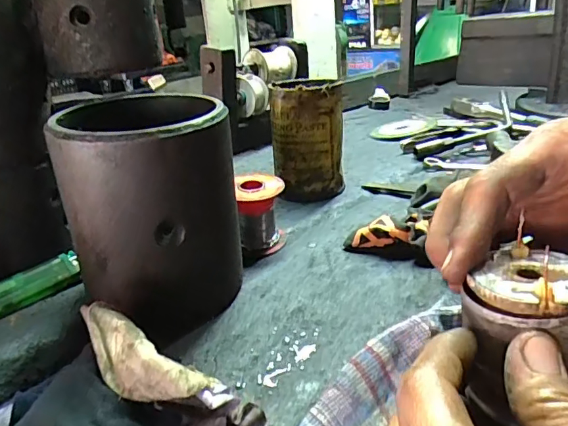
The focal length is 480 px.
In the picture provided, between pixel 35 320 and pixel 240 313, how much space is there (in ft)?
0.462

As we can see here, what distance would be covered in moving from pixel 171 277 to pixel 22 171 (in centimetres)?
14.6

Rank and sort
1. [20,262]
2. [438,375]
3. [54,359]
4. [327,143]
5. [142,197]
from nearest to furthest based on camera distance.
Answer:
1. [438,375]
2. [142,197]
3. [54,359]
4. [20,262]
5. [327,143]

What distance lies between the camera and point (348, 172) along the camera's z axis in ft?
1.885

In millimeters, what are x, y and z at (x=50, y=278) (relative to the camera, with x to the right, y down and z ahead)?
(-176, 49, 364)

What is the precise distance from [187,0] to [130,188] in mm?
1033

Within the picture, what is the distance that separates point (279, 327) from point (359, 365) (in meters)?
0.083

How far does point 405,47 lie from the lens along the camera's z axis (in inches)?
38.71

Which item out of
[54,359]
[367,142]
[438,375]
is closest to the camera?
[438,375]

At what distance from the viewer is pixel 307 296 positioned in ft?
1.139

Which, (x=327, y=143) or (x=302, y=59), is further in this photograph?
(x=302, y=59)

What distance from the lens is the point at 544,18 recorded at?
67.3 centimetres

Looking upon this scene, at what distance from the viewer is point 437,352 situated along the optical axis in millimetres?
181

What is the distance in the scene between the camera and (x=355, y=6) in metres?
2.136

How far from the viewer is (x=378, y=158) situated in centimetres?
62.0

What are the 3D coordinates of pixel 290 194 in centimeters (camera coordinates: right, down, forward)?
(0.6, -1.9, 50.2)

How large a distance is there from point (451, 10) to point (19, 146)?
4.434ft

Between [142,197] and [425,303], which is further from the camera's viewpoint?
[425,303]

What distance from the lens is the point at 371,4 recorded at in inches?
80.63

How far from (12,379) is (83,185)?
0.134 meters

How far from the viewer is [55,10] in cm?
32.9

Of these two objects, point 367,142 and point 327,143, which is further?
point 367,142

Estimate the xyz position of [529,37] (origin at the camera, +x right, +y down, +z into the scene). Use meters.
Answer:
(0.352, -0.252, 0.694)
